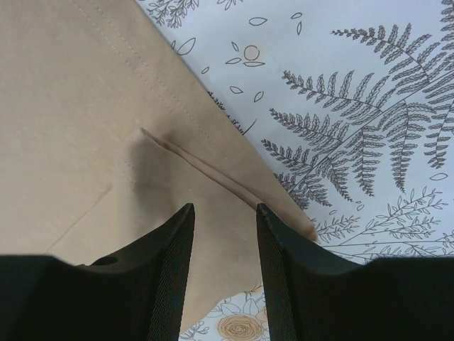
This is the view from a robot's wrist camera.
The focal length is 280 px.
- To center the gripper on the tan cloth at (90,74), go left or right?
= left
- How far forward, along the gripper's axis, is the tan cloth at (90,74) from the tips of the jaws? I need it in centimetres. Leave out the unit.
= 5.1
